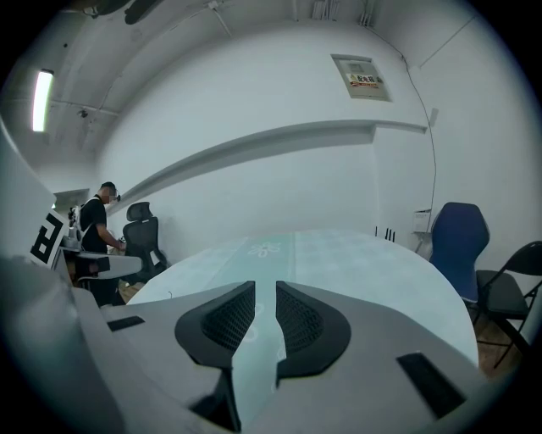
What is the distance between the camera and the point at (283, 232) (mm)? Looks like 1096 millimetres.
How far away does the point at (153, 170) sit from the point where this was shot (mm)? About 1036 millimetres from the camera.
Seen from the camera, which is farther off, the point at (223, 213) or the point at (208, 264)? That would be the point at (223, 213).
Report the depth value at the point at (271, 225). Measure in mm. Close to 1103 millimetres.
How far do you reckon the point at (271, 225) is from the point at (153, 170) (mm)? That's roughly 1367 millimetres.
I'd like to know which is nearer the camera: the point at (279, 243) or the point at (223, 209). The nearer one is the point at (279, 243).
